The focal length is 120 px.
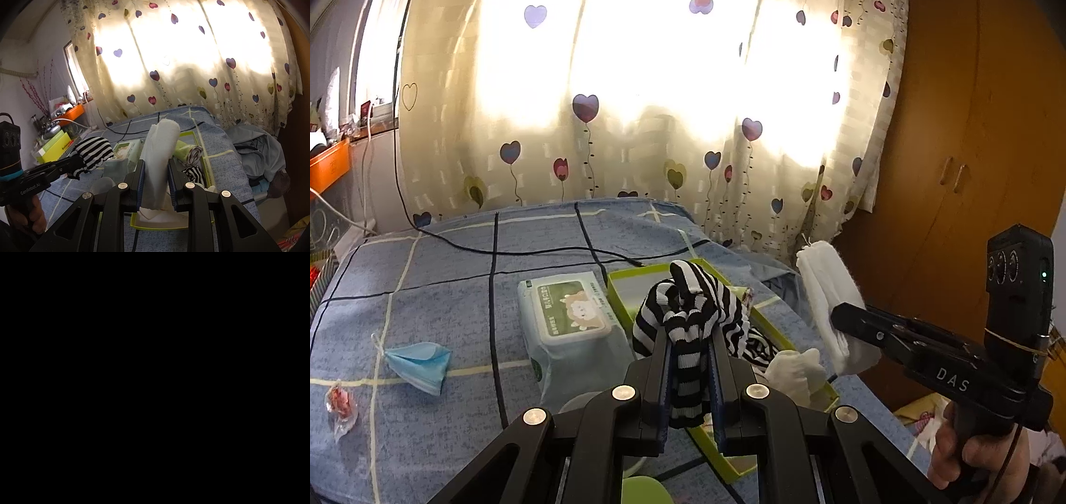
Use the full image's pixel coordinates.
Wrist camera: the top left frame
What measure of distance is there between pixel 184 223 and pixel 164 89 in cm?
62.0

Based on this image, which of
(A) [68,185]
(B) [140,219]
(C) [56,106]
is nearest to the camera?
(B) [140,219]

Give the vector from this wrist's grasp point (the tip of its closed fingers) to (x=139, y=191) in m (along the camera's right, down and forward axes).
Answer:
(-0.012, 0.005, -0.054)

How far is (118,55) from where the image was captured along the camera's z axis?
0.525 meters

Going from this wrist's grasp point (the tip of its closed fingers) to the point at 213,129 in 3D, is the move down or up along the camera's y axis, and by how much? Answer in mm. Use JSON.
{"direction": "up", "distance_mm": 44}

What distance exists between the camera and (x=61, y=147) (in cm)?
60.0

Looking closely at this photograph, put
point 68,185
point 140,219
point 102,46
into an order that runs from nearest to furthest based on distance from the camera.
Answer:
1. point 140,219
2. point 68,185
3. point 102,46

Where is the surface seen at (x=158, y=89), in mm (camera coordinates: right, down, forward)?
(22, -240, 649)

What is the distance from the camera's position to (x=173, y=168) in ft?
0.330

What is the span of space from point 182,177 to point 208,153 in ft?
0.853

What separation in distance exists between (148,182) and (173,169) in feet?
0.087

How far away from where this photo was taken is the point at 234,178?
0.213 m

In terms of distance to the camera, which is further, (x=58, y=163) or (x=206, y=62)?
(x=206, y=62)

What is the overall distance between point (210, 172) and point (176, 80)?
0.473 meters

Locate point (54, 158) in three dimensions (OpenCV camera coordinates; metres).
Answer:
(-0.612, 0.164, 0.522)

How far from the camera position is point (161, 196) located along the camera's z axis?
101 mm

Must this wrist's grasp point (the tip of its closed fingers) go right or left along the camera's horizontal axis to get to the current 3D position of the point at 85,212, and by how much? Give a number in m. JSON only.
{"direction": "left", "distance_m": 0.040}

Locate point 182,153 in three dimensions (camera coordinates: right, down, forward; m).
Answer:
(0.067, 0.051, 0.282)

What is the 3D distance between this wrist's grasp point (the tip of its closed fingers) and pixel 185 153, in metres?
0.164

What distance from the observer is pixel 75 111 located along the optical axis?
0.725 m

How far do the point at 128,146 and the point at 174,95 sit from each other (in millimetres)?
398

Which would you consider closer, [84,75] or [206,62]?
[206,62]

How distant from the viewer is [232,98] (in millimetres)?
560

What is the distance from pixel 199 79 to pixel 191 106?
0.502 feet

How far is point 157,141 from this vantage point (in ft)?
0.403

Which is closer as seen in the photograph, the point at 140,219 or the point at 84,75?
the point at 140,219

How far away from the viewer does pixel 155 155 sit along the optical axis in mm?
113
